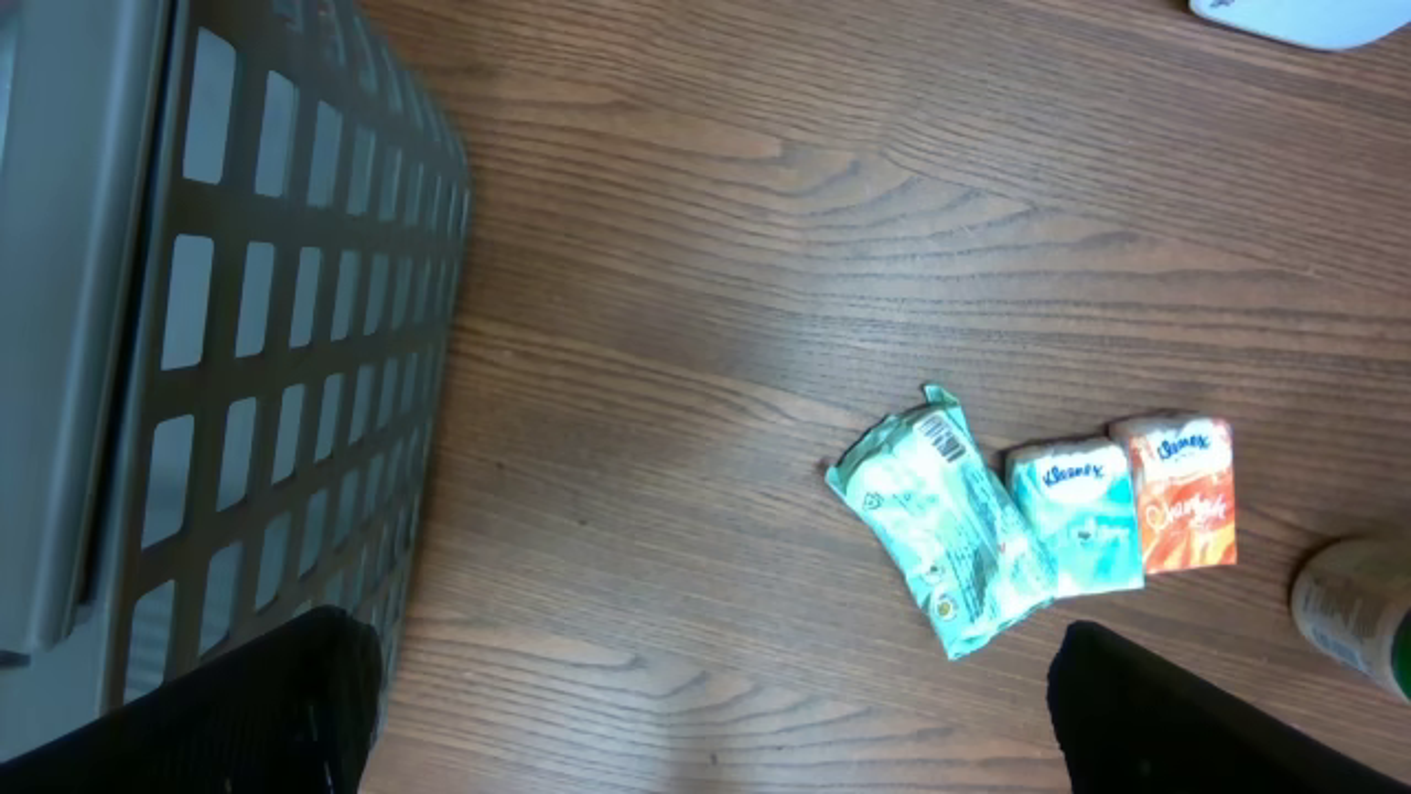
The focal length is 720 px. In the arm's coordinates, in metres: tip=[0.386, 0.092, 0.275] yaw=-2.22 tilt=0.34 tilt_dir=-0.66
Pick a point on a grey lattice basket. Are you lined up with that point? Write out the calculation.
Grey lattice basket: at (311, 190)
Spot straight below the gripper: (704, 400)
Offset right in the image ≈ -0.097 m
Offset up in the image ≈ 0.073 m
Image right, in the arm's axes = (cos(yaw), sin(yaw)) = (cos(-2.22), sin(-2.22)) = (-0.605, -0.797)
Image up, in the arm's axes = (-sin(yaw), cos(yaw)) = (0.797, -0.605)
Move = offset right · image right + offset up · image up = -0.097 · (-0.605, -0.797) + 0.073 · (0.797, -0.605) = (0.117, 0.033) m
Goal = tip + move = (0.386, 0.092) + (0.117, 0.033) = (0.503, 0.125) m
Distance to move = √(0.117² + 0.033²) = 0.122 m
Lined up (within 0.02 m)? 0.122 ≥ 0.02, so no
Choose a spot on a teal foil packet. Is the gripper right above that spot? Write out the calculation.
Teal foil packet: at (913, 481)
Spot straight below the gripper: (704, 400)
Offset right in the image ≈ 0.105 m
Offset up in the image ≈ -0.036 m
Image right, in the arm's axes = (cos(yaw), sin(yaw)) = (cos(-2.22), sin(-2.22)) = (-0.605, -0.797)
Image up, in the arm's axes = (-sin(yaw), cos(yaw)) = (0.797, -0.605)
Move = offset right · image right + offset up · image up = 0.105 · (-0.605, -0.797) + (-0.036) · (0.797, -0.605) = (-0.092, -0.062) m
Goal = tip + move = (0.386, 0.092) + (-0.092, -0.062) = (0.294, 0.030) m
Distance to move = √((-0.092)² + (-0.062)²) = 0.111 m
Lined up (within 0.02 m)? 0.111 ≥ 0.02, so no
